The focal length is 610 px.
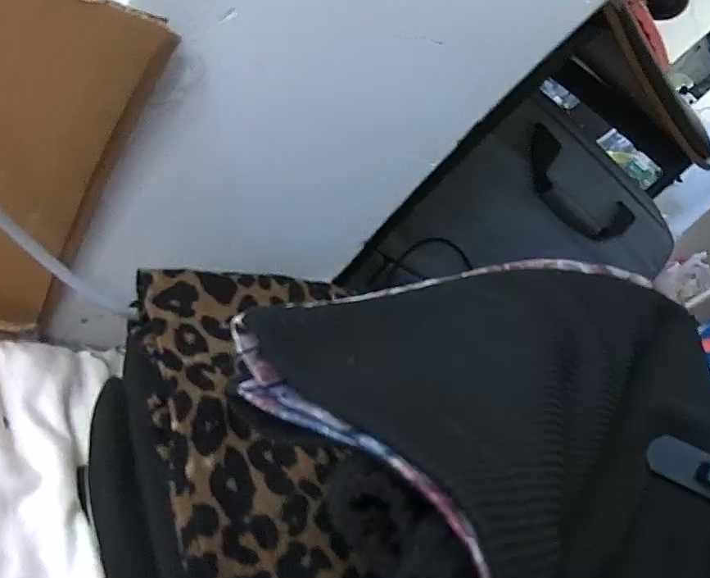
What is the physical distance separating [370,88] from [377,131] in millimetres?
29

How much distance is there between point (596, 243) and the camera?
654mm

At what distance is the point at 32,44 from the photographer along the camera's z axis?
0.25 m

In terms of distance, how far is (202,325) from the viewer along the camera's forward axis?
0.28m

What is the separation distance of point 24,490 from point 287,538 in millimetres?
125

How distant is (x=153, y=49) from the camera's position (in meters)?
0.28

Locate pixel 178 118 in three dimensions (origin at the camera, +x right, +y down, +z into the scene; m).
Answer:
(-0.095, -0.093, 0.305)

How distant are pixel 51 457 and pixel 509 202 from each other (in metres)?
0.52

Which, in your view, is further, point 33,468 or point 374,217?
point 374,217

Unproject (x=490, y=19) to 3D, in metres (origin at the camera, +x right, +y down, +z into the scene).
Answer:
(0.069, -0.157, 0.316)

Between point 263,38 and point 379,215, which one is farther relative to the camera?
point 379,215

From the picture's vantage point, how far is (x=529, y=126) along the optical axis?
2.014 ft

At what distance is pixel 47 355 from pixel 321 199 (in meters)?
0.18

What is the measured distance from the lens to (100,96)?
0.29m

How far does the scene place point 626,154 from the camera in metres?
0.65

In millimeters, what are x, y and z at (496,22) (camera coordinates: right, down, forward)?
(73, -156, 318)

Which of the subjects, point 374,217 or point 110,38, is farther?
point 374,217

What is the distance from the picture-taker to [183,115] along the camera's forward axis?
0.999 ft

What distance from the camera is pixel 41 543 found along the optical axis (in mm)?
219

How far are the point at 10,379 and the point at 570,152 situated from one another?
56.6 cm
